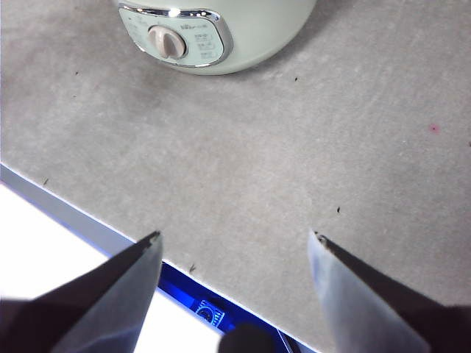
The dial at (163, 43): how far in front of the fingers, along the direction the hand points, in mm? 239 millimeters
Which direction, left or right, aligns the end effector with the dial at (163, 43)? left
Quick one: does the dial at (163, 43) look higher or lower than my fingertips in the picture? higher
